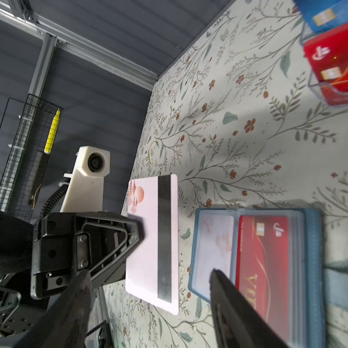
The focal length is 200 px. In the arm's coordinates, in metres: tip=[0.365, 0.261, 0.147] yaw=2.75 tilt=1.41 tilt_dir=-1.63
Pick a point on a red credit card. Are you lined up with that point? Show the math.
Red credit card: pixel (263, 256)
Spot straight below the gripper: (311, 303)
Error right in the image ≈ -0.019 m
Error up in the image ≈ 0.036 m
Image right, in the arm's axes = (cos(yaw), sin(yaw)) = (cos(2.75), sin(2.75)) = (-0.924, 0.382)
Image up, in the arm's axes = (-sin(yaw), cos(yaw)) = (-0.382, -0.924)
Move = error right · image right + error up · image up = -0.019 · (-0.924, 0.382) + 0.036 · (-0.382, -0.924) = (0.004, -0.041) m
New position = tip + move = (0.365, 0.261) + (0.004, -0.041) = (0.369, 0.220) m
Length of the move = √(0.004² + (-0.041)²) = 0.041 m
Lined up (within 0.02 m)? 0.041 ≥ 0.02, so no
